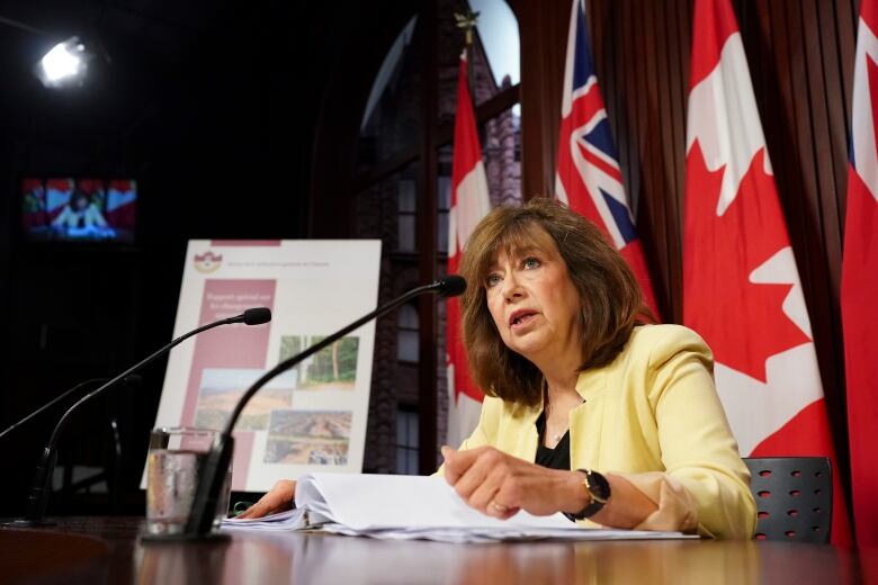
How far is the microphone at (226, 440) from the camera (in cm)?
89.2
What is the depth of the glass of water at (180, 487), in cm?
90.8
